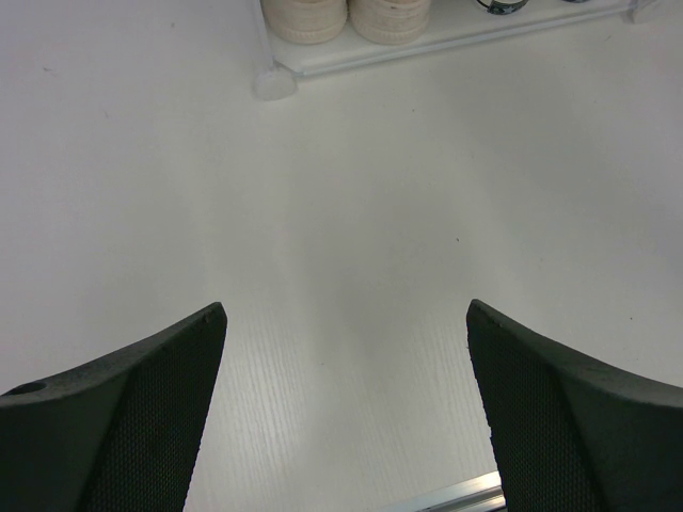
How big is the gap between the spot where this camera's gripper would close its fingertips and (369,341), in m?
0.227

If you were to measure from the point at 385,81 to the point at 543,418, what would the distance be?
1.281ft

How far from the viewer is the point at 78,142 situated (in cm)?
39.2

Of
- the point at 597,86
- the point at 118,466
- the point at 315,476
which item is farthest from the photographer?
the point at 597,86

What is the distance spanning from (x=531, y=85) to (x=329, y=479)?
0.421 meters

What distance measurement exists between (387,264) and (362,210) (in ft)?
0.181

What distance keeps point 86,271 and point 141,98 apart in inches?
6.81

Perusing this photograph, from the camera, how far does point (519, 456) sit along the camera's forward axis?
102 millimetres

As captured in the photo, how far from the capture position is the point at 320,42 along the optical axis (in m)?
0.399

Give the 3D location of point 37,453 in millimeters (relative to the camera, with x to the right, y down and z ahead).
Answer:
(-45, 29, 61)

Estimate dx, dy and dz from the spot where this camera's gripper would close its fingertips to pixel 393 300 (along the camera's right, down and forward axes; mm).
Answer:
(43, 19, 227)

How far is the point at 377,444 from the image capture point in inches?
13.90

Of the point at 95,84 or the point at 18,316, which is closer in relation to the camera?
the point at 18,316

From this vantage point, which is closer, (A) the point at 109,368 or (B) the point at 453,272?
(A) the point at 109,368

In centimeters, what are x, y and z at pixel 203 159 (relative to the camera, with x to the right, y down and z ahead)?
(-13.6, -9.3, 39.4)

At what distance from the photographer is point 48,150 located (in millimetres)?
389

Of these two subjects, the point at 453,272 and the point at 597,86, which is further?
the point at 597,86

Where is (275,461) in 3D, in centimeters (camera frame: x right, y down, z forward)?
(-6.0, 16.9, 34.7)

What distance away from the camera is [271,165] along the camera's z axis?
39.5 cm

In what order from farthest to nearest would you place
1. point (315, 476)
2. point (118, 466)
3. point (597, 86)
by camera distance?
point (597, 86) → point (315, 476) → point (118, 466)

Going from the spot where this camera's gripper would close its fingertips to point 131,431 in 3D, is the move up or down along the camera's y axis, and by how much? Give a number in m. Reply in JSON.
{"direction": "down", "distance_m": 0.017}

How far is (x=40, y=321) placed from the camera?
359 millimetres

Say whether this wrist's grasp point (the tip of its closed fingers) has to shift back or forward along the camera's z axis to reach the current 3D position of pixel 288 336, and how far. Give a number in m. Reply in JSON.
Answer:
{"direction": "forward", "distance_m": 0.217}

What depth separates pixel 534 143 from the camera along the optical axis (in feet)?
1.353

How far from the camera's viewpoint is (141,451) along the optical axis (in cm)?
9.0

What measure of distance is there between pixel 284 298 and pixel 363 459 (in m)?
0.152

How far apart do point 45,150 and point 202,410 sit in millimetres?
385
